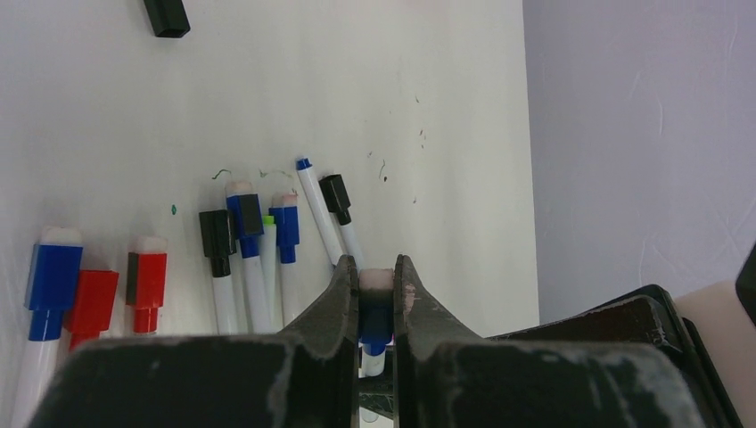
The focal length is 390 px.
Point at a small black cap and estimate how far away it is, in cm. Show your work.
Pixel: (332, 182)
Edge pixels: (329, 176), (345, 224)
Size in the image = sqrt((345 - 329)^2 + (224 - 176)^2) = 51 px
Physical size: about 3.5 cm
Distance = focal length * physical size / size in the image = 390 * 3.5 / 51 = 26.8 cm
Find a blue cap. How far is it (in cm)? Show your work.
Pixel: (284, 213)
Edge pixels: (283, 207), (287, 263)
Size in the image = sqrt((287 - 283)^2 + (263 - 207)^2) = 56 px
Physical size: about 3.3 cm
Distance = focal length * physical size / size in the image = 390 * 3.3 / 56 = 23.0 cm
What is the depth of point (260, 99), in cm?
22.2
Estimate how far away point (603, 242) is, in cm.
61.2
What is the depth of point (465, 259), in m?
0.417
